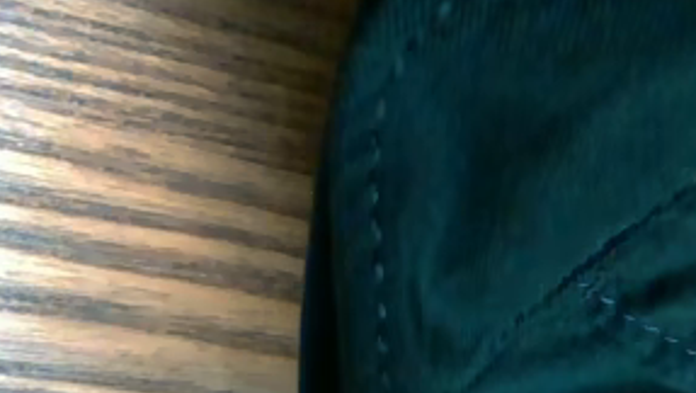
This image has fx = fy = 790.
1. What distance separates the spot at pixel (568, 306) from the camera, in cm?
9.0 centimetres
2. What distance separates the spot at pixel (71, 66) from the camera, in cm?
6.4 centimetres
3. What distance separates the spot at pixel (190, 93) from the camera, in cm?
6.7 centimetres
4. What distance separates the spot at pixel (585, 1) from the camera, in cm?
7.1 centimetres
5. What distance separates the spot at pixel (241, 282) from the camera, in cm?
8.1 centimetres
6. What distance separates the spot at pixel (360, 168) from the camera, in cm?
7.2 centimetres
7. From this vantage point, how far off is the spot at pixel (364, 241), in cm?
7.5 centimetres
